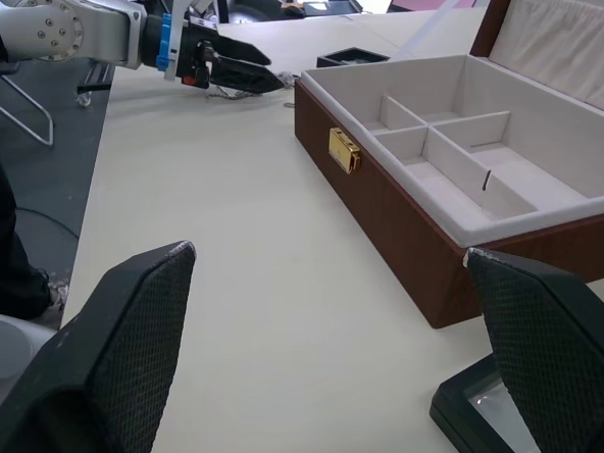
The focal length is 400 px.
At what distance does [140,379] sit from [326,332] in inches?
5.33

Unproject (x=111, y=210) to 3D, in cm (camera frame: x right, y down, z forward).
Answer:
(-12.9, -1.1, 26.8)

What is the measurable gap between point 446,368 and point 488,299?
0.101 meters

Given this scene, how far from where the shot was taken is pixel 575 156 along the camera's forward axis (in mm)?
274

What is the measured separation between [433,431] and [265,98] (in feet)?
1.180

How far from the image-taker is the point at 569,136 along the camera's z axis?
0.276 meters

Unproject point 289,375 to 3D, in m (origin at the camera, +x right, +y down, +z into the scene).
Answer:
(-0.006, 0.066, 0.175)

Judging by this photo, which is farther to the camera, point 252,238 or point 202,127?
point 202,127

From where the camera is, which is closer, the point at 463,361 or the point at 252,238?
the point at 463,361

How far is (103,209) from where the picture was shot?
0.269 meters

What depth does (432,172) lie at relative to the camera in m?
0.296

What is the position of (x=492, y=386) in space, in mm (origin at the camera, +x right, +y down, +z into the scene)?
(78, 65, 162)

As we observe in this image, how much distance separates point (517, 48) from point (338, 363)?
1.032 feet

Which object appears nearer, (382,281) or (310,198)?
(382,281)

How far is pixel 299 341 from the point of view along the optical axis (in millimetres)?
190

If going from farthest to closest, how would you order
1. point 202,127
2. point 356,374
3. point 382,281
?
point 202,127
point 382,281
point 356,374

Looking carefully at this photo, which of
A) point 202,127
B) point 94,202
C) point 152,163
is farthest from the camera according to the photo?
point 202,127

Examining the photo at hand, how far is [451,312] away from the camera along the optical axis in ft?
0.621

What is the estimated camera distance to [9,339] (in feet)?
1.181

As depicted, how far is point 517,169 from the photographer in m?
0.300

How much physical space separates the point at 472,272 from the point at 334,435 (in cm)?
9.5

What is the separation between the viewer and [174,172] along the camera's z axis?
1.007 ft
